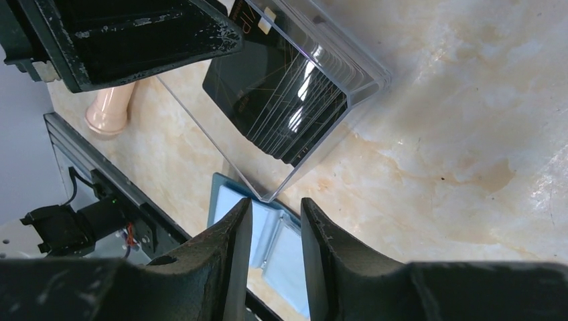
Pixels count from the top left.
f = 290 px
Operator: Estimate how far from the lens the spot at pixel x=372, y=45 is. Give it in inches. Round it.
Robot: ~7 inches
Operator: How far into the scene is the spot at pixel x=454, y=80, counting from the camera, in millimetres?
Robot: ~153 millimetres
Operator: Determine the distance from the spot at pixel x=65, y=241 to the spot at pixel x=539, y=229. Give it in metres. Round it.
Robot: ~0.54 metres
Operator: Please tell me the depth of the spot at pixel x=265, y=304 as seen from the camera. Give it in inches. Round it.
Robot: ~14 inches
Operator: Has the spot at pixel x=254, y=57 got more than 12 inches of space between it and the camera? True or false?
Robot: false
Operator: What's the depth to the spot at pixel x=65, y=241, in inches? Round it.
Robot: ~17 inches
